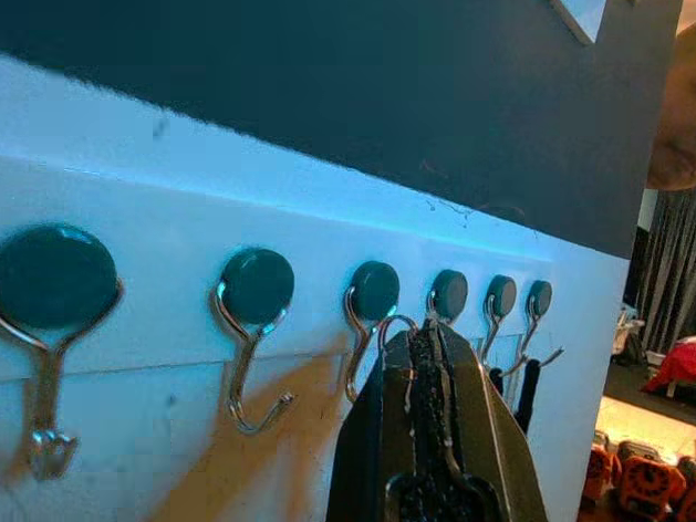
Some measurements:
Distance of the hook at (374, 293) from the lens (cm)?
Approximately 12.8 cm
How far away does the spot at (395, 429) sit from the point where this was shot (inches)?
Approximately 2.9 in
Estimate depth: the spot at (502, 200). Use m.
Approximately 0.190 m
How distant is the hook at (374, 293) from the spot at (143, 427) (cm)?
Approximately 6.6 cm
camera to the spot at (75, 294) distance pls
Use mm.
Approximately 74 mm
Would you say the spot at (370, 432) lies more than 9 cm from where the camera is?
No
